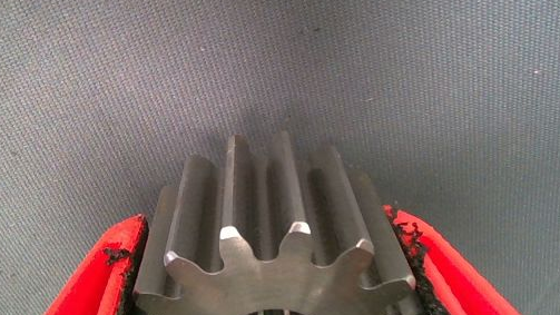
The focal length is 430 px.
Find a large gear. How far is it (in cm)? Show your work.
Position in the image: (275, 276)
Edge pixels: (144, 257), (403, 257)
Size in the image = 403 − 144 = 259 px
True size ≈ 4.4 cm
Distance from the camera = focal length × true size ÷ size in the image = 430 × 4.4 ÷ 259 = 7.3 cm
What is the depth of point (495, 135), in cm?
11.5
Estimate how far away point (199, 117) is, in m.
0.107
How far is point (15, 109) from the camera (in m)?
0.103
